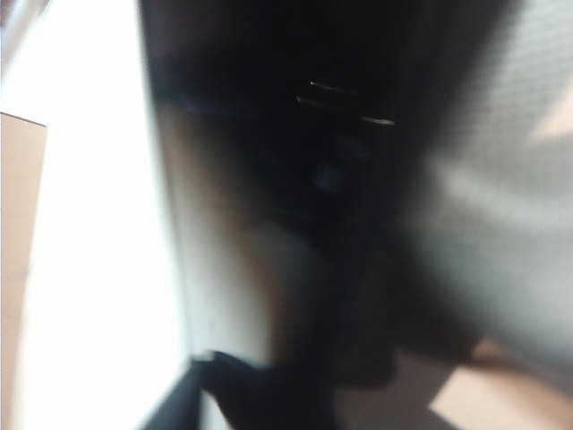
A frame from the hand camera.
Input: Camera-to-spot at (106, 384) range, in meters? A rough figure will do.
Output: approximately 0.22 meters
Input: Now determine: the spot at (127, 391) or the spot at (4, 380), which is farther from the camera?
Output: the spot at (4, 380)
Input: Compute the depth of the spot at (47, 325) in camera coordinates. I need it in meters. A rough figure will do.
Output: approximately 0.30 meters
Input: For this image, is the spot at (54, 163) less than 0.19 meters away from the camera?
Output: no
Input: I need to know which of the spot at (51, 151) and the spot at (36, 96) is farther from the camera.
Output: the spot at (36, 96)
